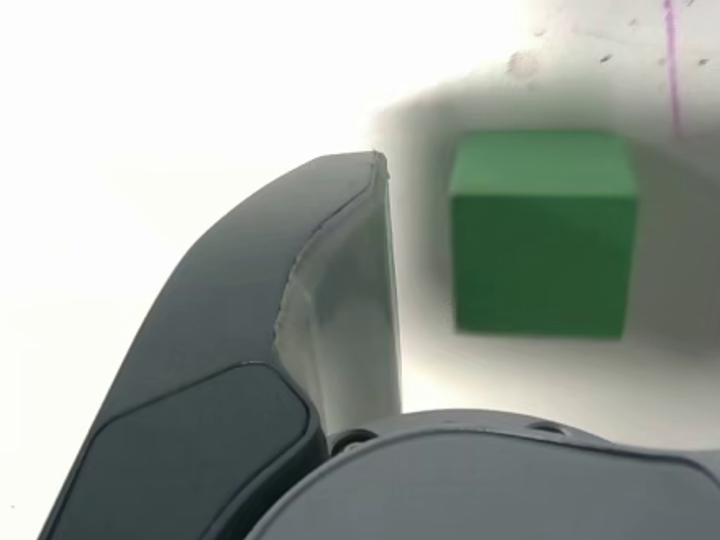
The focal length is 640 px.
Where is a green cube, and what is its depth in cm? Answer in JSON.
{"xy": [542, 233], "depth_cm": 14.3}
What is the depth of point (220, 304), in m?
0.083
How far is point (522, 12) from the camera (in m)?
0.158
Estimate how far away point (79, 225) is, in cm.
21.7
